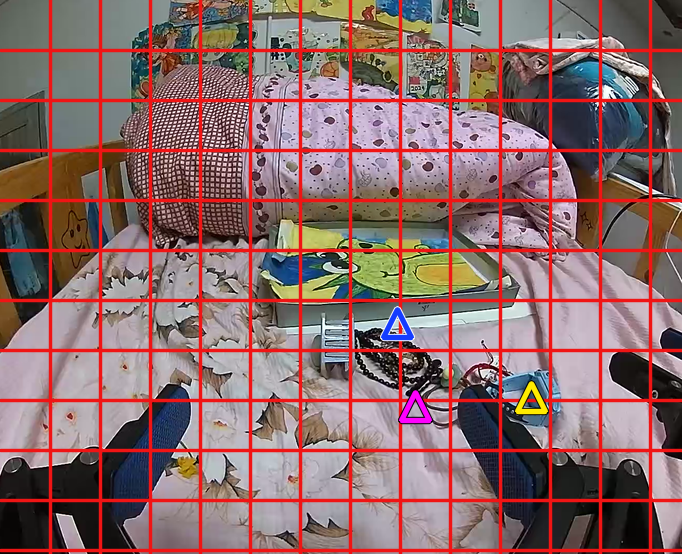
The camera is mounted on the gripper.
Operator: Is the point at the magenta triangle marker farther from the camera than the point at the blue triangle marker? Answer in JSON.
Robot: {"result": false}
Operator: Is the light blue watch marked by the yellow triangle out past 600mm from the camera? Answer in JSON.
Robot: {"result": false}
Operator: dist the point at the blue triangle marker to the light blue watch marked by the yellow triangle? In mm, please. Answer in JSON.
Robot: {"result_mm": 181}
